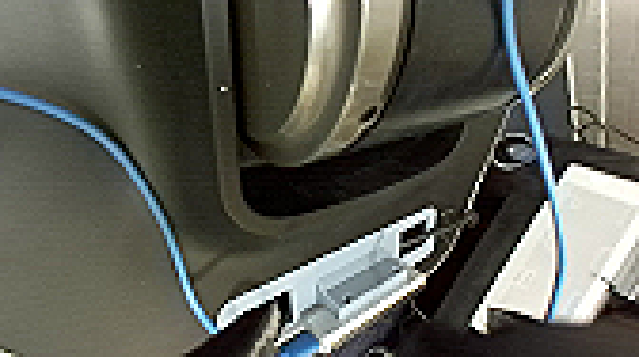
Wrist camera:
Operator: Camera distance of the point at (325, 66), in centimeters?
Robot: I'd say 10.5 cm.
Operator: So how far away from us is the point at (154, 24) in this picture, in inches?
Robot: 5.3 in.
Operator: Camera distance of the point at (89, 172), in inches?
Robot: Close to 5.6 in.
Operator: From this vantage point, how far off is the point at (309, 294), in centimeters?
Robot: About 24.5 cm from the camera.
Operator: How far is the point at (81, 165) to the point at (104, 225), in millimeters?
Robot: My estimate is 29 mm.
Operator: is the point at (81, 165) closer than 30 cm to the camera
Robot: yes
